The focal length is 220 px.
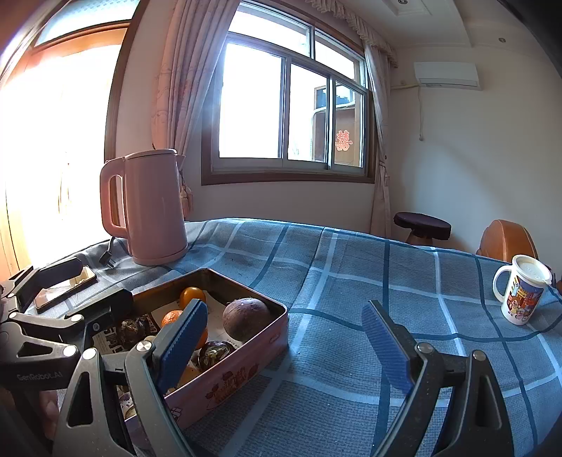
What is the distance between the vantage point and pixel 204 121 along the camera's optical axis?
0.986 meters

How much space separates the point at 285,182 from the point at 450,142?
1.864m

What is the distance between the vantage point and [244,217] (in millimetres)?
1334

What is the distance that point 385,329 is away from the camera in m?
0.081

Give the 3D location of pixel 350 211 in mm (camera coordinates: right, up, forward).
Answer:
(657, 301, 2027)

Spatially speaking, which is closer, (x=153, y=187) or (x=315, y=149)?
(x=153, y=187)

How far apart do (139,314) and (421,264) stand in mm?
443

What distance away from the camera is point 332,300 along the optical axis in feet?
0.948

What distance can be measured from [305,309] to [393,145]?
2.563m

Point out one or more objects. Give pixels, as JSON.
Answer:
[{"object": "printed mug", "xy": [520, 290]}]

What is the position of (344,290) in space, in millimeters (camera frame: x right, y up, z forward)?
(93, -73, 315)

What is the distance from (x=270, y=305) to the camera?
221 mm

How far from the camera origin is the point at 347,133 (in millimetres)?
1909

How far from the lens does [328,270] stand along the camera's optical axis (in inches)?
13.96

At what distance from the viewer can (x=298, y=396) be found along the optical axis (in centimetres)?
15.0

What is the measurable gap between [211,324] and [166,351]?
178mm

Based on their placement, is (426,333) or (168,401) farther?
(426,333)

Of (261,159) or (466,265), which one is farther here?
(261,159)
